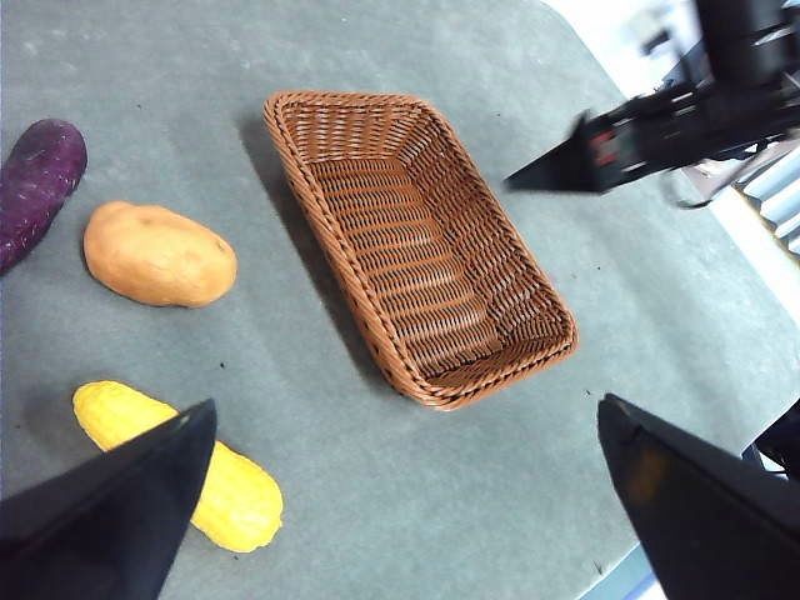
- Would the NumPy slice img[:, img.shape[1] // 2:] include the eggplant?
- No.
- With sorted(objs, key=lambda o: o.x), would the eggplant appear before or after a detection at the image's centre column?
- Before.
